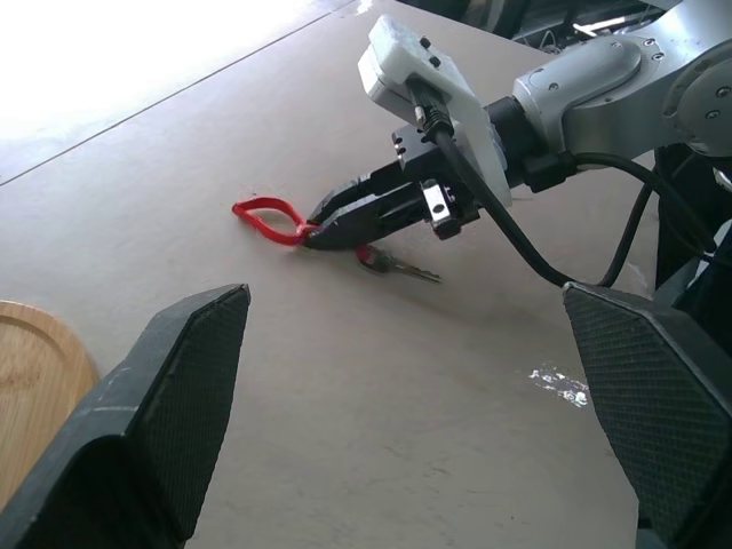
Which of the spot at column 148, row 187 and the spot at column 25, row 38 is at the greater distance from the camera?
the spot at column 25, row 38
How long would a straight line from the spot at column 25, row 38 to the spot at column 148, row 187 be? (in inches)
9.6 in
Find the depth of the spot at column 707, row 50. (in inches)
7.6 in
